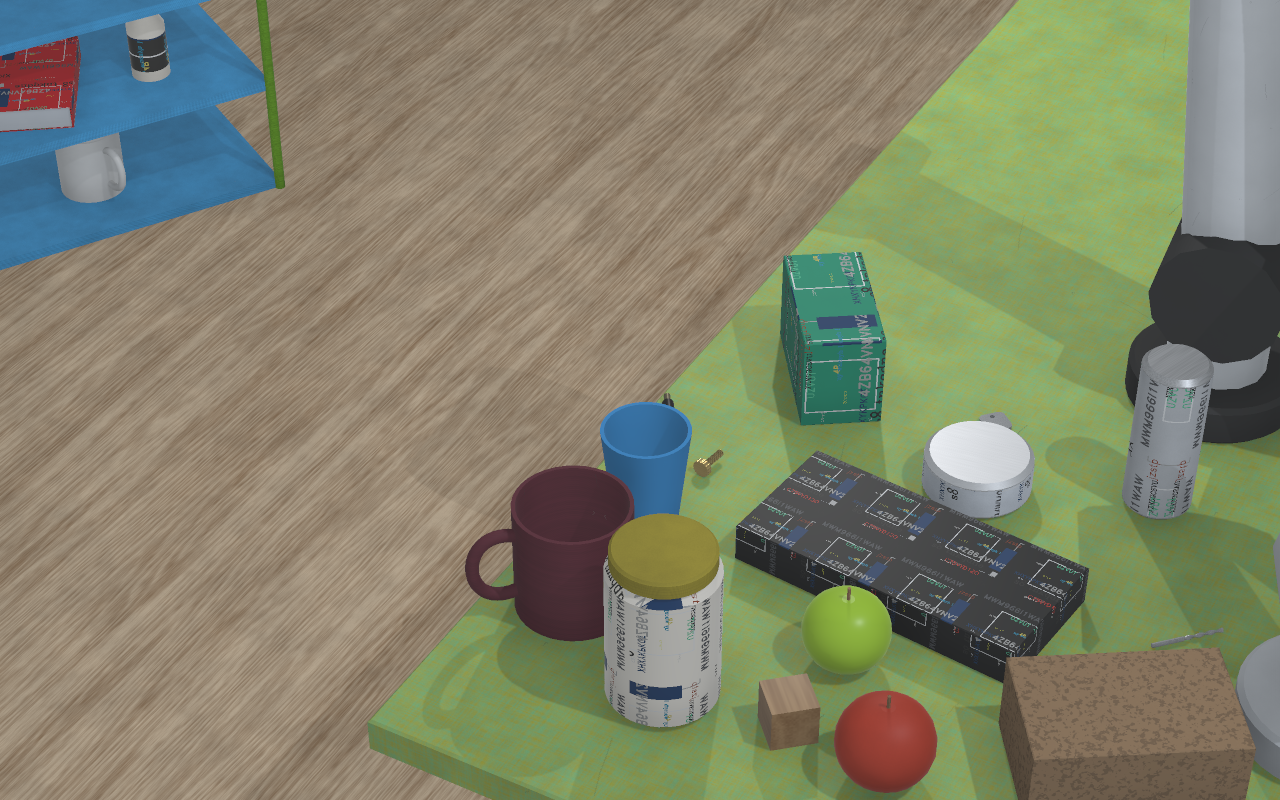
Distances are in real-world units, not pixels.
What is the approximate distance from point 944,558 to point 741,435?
0.24 metres

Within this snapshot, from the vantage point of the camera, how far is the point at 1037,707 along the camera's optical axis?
1.68 meters

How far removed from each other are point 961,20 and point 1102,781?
237.7cm

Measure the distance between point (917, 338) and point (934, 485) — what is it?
219 millimetres

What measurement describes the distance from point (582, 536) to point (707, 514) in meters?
0.11

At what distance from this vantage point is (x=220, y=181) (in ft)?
11.45

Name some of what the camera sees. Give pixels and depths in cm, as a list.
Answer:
- can (1167, 431): 187.7 cm
- bolt (705, 465): 196.5 cm

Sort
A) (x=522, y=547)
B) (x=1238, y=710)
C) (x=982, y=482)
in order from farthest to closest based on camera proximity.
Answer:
(x=982, y=482)
(x=522, y=547)
(x=1238, y=710)

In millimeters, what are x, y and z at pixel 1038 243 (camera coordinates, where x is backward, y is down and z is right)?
(-2232, -138, 352)

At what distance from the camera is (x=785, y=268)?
2066 millimetres

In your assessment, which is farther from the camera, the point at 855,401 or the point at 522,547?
the point at 855,401

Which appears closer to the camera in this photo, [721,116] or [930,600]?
[930,600]

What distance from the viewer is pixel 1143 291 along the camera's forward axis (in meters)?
2.17

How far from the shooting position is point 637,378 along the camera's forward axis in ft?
10.35

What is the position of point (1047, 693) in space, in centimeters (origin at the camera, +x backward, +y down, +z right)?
(-169.1, 19.7, 27.3)

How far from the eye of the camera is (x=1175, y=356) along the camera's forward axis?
1874mm

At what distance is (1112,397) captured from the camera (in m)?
2.06

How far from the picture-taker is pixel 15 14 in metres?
3.23
